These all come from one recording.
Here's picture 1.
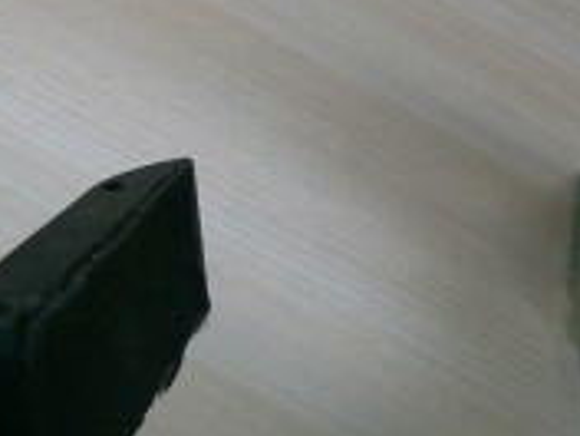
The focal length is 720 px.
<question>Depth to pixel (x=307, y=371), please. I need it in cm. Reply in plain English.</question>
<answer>The depth of pixel (x=307, y=371) is 18.7cm.</answer>
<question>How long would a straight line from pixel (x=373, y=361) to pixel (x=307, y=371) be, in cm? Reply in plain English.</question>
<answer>Straight-line distance, pixel (x=373, y=361) to pixel (x=307, y=371): 1.7cm.</answer>
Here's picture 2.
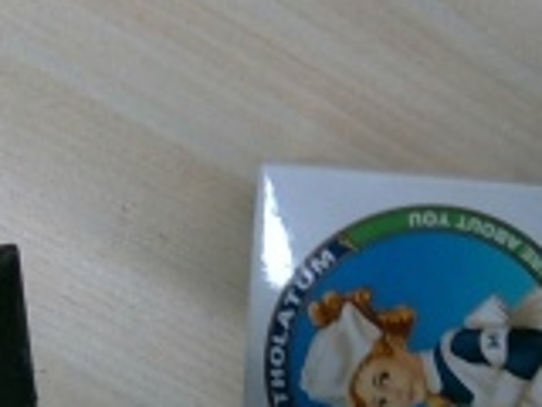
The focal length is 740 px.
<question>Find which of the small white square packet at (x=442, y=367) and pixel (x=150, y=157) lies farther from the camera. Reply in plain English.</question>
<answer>Of the small white square packet at (x=442, y=367) and pixel (x=150, y=157), the more remote from the camera is pixel (x=150, y=157).</answer>
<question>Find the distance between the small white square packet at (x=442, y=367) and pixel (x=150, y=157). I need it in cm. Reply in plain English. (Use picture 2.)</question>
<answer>distance from the small white square packet at (x=442, y=367) to pixel (x=150, y=157) is roughly 8.2cm</answer>
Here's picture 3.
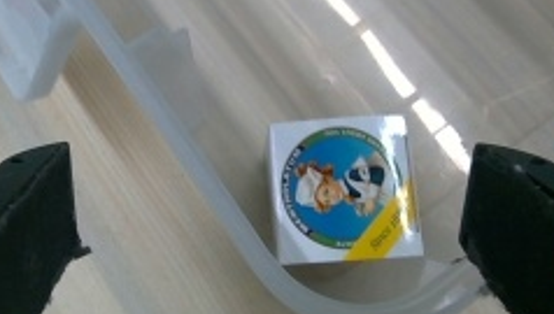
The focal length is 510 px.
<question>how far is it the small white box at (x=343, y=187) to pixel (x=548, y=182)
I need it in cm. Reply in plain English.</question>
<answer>A string stretched from the small white box at (x=343, y=187) to pixel (x=548, y=182) would measure 7.7cm.</answer>
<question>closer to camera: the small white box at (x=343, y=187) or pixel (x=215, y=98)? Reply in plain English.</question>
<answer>Out of the small white box at (x=343, y=187) and pixel (x=215, y=98), closest to the camera is the small white box at (x=343, y=187).</answer>
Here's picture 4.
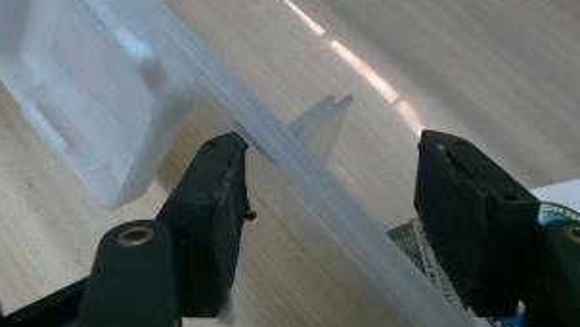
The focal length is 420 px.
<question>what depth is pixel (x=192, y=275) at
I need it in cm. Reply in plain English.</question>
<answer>The photo places pixel (x=192, y=275) at a depth of 7.5cm.</answer>
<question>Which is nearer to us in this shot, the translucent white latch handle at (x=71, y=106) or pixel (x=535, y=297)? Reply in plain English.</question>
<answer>Between the translucent white latch handle at (x=71, y=106) and pixel (x=535, y=297), the one closer to the camera is pixel (x=535, y=297).</answer>
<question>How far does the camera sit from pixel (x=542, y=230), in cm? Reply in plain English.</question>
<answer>Seen from the camera, pixel (x=542, y=230) lies at a depth of 6.9cm.</answer>
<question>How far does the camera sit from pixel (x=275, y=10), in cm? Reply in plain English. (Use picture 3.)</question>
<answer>The range from the camera to pixel (x=275, y=10) is 24.5cm.</answer>
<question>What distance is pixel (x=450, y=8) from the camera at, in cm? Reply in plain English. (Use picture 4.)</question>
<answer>Pixel (x=450, y=8) sits 20.2cm from the camera.</answer>
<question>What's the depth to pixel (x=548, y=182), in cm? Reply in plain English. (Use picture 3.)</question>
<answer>From where the picture was taken, pixel (x=548, y=182) is about 8.4cm away.</answer>
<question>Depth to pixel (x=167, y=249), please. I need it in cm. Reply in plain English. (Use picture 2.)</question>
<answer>The camera is separated from pixel (x=167, y=249) by 15.1cm.</answer>
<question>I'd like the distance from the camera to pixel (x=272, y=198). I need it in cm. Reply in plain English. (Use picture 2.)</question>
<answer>From the lens, pixel (x=272, y=198) is about 8.9cm away.</answer>
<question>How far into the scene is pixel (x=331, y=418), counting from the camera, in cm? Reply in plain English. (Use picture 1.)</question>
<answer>Pixel (x=331, y=418) lies at roughly 18.7cm from the camera.</answer>
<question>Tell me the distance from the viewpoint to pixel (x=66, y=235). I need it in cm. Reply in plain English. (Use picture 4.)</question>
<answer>The distance between the camera and pixel (x=66, y=235) comes out to 16.6cm.</answer>
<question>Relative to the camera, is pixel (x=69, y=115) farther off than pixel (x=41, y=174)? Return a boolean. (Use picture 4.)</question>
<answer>false</answer>
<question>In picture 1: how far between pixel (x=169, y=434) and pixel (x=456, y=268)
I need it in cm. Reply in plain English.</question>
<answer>The Euclidean distance from pixel (x=169, y=434) to pixel (x=456, y=268) measures 8.4cm.</answer>
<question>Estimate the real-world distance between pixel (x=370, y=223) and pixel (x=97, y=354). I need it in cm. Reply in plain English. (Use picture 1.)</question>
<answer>Straight-line distance, pixel (x=370, y=223) to pixel (x=97, y=354): 11.0cm.</answer>
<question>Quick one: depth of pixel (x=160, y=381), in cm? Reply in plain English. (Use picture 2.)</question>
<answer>The camera sees pixel (x=160, y=381) at a depth of 15.3cm.</answer>
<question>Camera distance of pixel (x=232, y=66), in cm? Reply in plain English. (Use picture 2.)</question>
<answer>The distance between the camera and pixel (x=232, y=66) comes out to 14.8cm.</answer>
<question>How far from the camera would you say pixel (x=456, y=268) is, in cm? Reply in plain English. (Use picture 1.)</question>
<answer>In camera coordinates, pixel (x=456, y=268) has a depth of 17.5cm.</answer>
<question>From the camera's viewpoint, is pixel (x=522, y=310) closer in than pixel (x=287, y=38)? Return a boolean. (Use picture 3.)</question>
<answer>true</answer>
